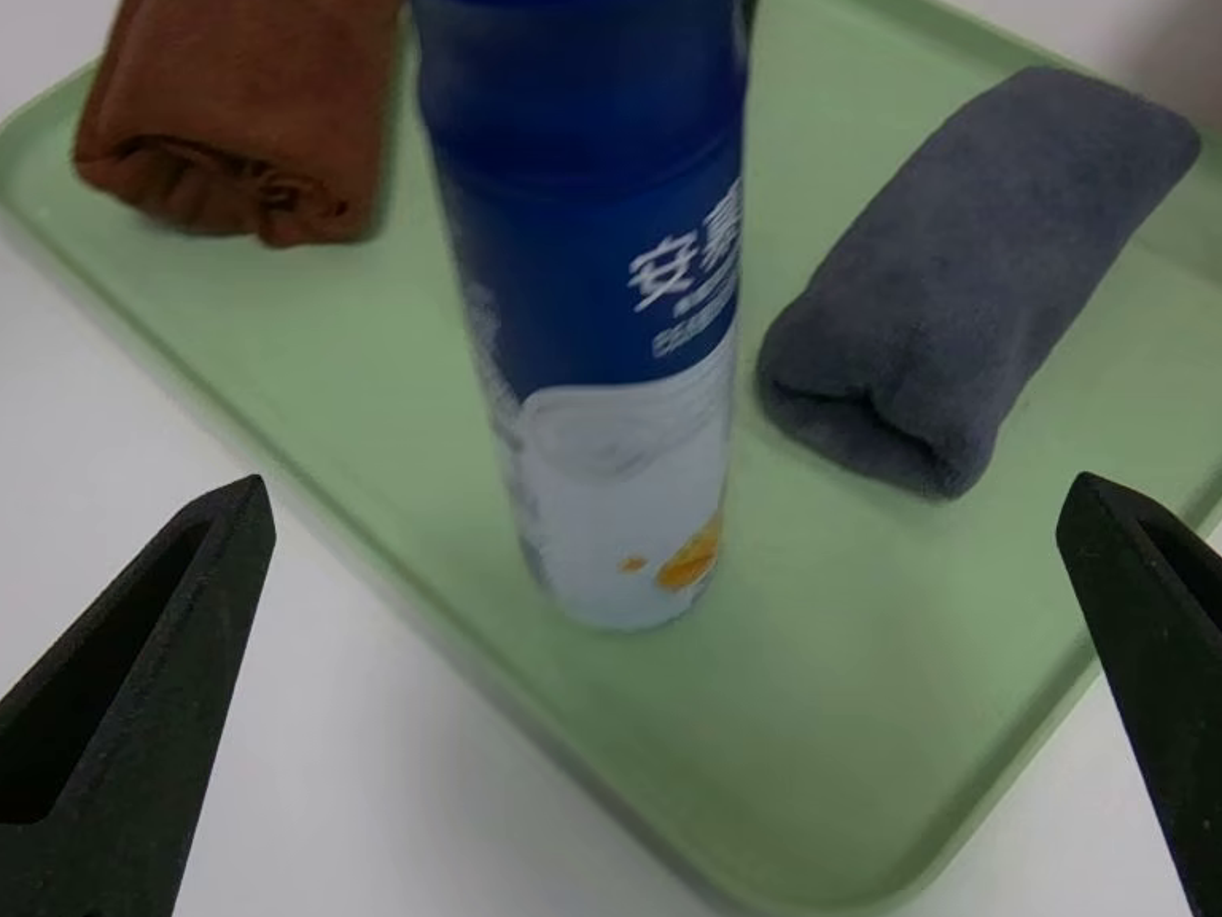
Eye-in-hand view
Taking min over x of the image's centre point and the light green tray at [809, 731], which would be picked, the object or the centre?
the centre
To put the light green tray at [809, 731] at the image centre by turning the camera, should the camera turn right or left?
right
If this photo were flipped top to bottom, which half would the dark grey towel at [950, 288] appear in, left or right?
right
